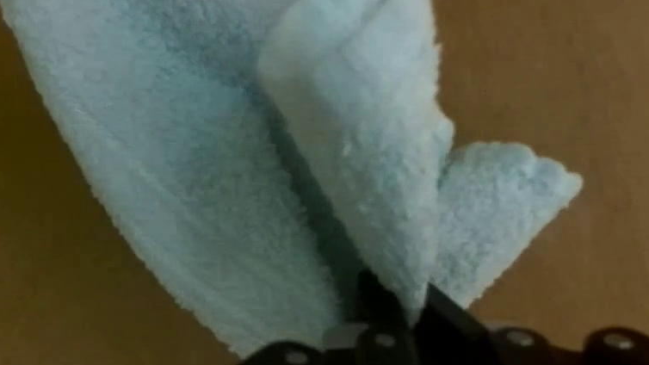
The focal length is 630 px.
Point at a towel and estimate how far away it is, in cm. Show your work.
Position in the image: (223, 28)
Endpoints: (97, 196), (432, 16)
Span in pixels = sqrt((432 - 97)^2 + (196 - 16)^2) = 380 px
Actual span: about 9.9 cm
Distance = focal length * actual span / span in pixels = 630 * 9.9 / 380 = 16.4 cm
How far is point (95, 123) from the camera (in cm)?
16.9
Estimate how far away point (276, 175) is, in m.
0.167
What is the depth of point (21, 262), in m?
0.233
